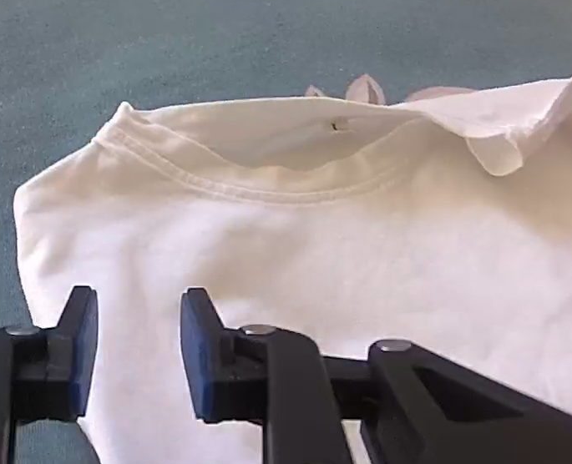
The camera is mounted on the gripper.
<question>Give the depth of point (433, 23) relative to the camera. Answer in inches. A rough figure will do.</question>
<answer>I'd estimate 15 in.</answer>
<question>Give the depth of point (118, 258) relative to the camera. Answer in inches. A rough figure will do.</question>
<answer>I'd estimate 9 in.</answer>
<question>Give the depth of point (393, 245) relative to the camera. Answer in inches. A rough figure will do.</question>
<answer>I'd estimate 11 in.</answer>
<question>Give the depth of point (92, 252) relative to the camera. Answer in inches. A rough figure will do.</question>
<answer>I'd estimate 9 in.</answer>
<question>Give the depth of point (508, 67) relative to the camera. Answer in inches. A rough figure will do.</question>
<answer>I'd estimate 15 in.</answer>
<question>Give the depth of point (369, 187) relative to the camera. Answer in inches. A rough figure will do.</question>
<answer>I'd estimate 12 in.</answer>
